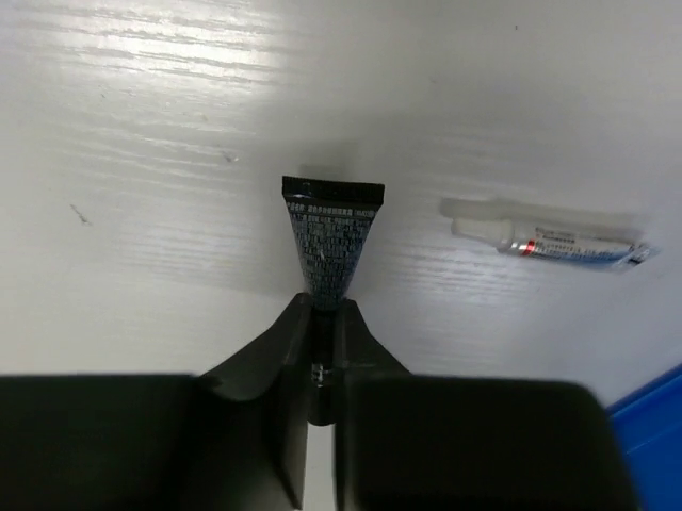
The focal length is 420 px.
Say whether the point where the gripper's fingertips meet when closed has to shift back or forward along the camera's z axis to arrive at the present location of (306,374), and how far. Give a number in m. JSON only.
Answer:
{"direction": "back", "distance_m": 0.046}

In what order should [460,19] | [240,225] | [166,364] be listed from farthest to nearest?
[166,364], [240,225], [460,19]

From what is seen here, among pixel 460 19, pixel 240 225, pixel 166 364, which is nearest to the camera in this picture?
pixel 460 19

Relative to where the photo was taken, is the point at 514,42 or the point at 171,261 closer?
the point at 514,42

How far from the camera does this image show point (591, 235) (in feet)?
0.474

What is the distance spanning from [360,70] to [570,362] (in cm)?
14.4

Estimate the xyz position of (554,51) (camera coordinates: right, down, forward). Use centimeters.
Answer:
(5.9, -5.8, 11.5)

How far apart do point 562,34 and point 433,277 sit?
82 millimetres

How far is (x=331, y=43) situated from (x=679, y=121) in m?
0.108

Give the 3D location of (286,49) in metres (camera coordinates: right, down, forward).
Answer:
(-0.015, -0.056, 0.112)

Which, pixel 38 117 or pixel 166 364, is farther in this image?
pixel 166 364

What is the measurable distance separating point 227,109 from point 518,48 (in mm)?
83

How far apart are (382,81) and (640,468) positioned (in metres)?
0.184

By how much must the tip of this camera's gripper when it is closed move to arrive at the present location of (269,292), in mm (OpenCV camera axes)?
(-20, -5, 0)

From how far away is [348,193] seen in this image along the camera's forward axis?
0.382 feet

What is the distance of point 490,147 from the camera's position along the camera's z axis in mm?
127

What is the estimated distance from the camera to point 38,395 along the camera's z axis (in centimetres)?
3.3

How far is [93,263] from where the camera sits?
0.462 feet

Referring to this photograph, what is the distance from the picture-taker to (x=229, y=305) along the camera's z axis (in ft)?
0.498

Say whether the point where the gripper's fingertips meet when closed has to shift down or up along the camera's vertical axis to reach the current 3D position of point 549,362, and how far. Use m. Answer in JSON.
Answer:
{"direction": "down", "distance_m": 0.026}

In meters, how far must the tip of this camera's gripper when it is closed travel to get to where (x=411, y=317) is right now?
0.034

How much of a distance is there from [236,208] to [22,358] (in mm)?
108

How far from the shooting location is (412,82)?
0.385ft

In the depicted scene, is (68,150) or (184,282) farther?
(184,282)

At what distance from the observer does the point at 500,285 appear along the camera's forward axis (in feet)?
0.501

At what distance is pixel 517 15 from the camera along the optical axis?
110 mm

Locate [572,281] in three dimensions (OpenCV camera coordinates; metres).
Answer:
(0.086, 0.008, 0.154)
